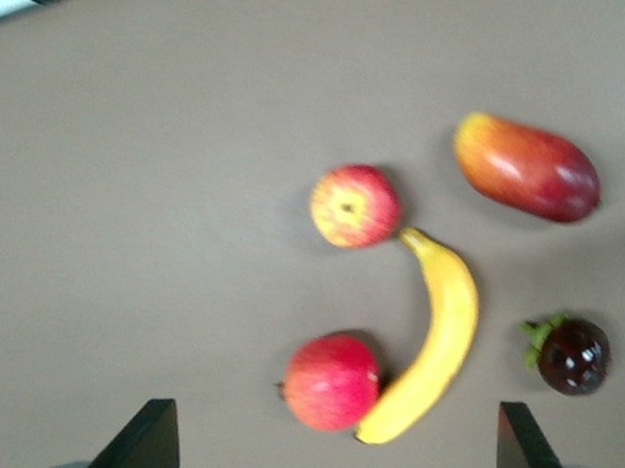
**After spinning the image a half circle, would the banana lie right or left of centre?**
left

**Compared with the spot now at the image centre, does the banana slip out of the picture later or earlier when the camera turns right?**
later

